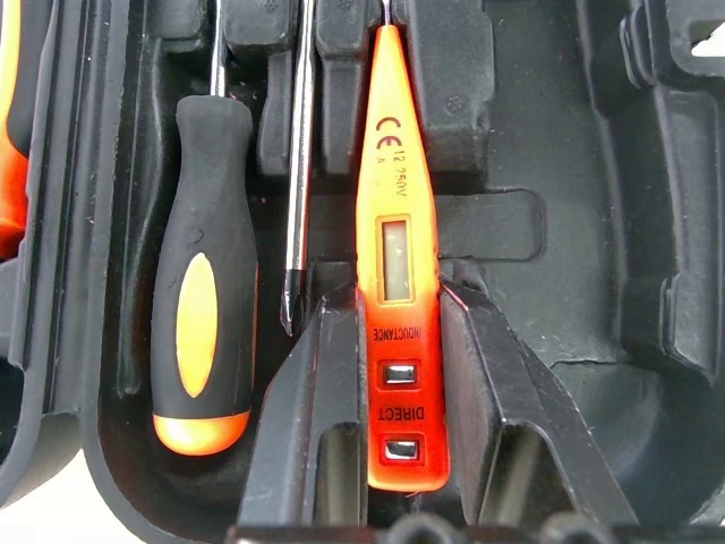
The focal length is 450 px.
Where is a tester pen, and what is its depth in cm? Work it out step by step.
Location: (397, 239)
Opposite edges: (356, 248), (436, 244)
Size in pixels = √((436 − 356)² + (248 − 244)²) = 80 px
Actual size ≈ 1.7 cm
Depth = focal length × actual size / size in pixels = 450 × 1.7 / 80 = 9.6 cm
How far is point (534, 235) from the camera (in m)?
0.113
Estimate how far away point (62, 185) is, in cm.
9.8
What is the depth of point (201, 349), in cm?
9.4
